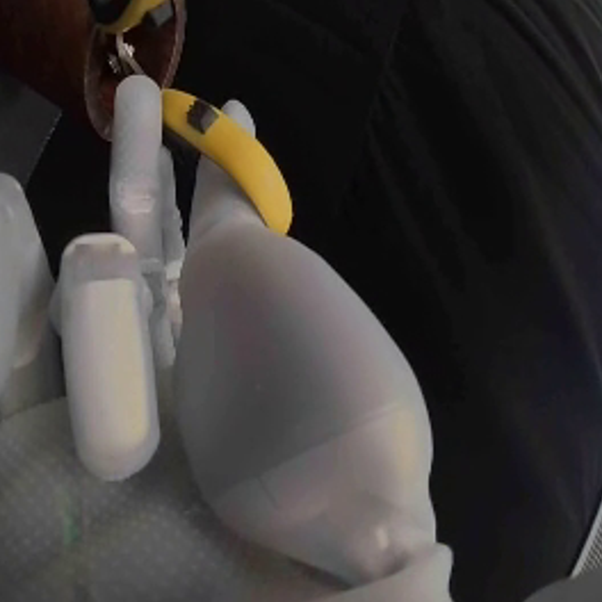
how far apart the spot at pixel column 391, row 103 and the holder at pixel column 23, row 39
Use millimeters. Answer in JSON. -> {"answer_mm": 697}
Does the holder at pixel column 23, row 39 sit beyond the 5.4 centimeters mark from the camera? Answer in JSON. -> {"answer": true}
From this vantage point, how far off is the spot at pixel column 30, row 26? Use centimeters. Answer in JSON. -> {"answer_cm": 8.0}
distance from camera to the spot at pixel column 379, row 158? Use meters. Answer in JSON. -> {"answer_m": 0.627}
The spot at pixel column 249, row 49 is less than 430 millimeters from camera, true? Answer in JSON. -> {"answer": false}
